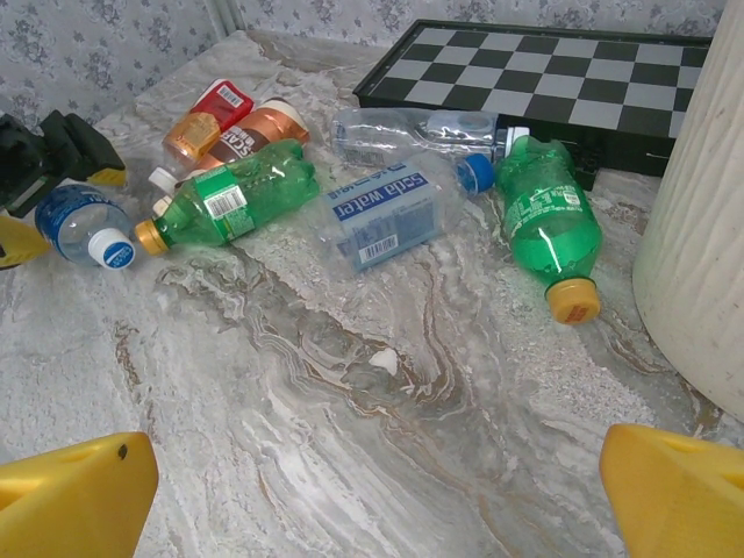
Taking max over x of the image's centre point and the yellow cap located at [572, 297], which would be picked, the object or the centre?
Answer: the object
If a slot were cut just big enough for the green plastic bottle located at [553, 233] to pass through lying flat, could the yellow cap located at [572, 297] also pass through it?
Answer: yes
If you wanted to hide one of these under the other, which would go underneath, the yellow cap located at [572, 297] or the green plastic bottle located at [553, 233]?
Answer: the yellow cap
